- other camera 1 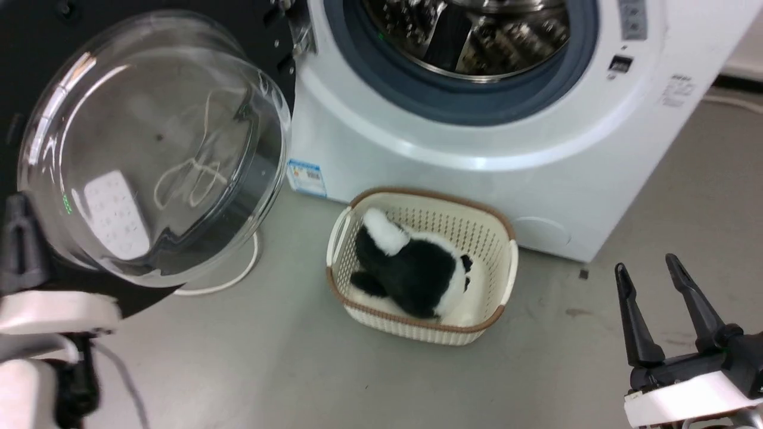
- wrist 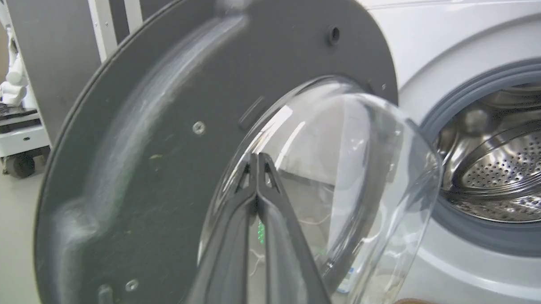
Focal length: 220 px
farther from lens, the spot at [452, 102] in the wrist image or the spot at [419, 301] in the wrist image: The spot at [419, 301] in the wrist image.
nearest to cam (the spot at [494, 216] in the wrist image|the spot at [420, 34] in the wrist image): The spot at [420, 34] in the wrist image.
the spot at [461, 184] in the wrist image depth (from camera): 41.1 centimetres.
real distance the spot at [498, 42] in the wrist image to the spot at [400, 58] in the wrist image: 13.1 centimetres.
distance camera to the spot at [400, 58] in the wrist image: 36.7 centimetres.
